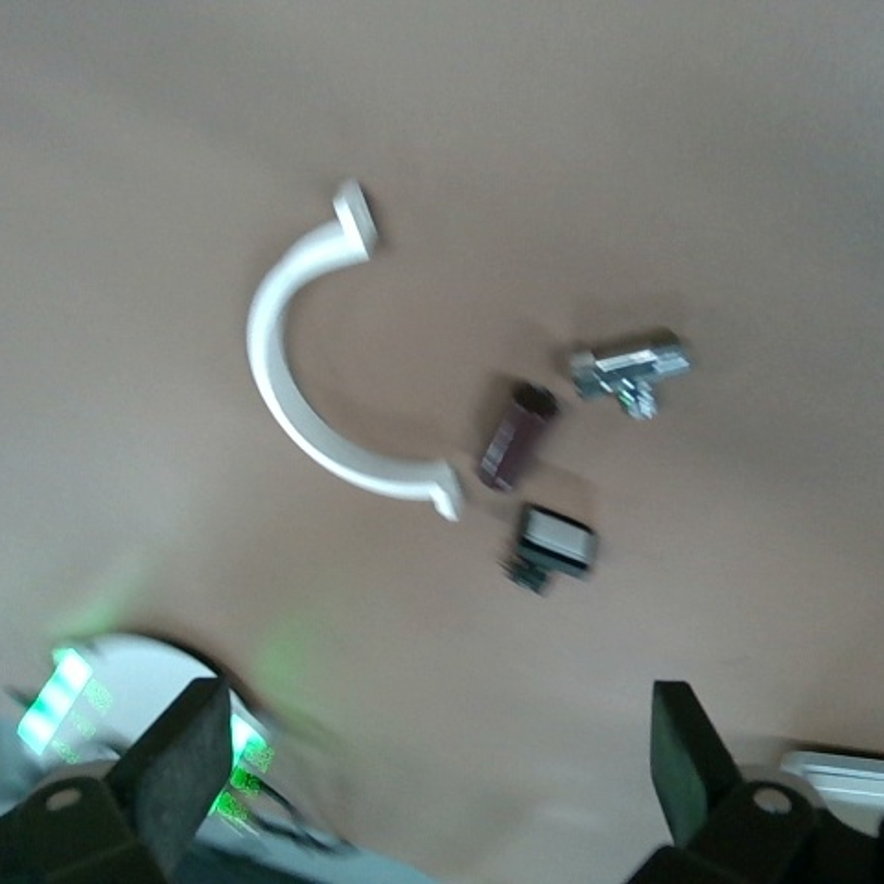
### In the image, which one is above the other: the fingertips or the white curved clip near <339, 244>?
The white curved clip near <339, 244>.

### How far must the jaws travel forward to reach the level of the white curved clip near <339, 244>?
About 20.6 centimeters.

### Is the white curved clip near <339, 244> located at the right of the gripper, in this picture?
No

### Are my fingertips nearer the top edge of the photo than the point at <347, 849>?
Yes.

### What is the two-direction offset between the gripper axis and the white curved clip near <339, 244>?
Left: 6.3 centimeters, up: 14.8 centimeters.

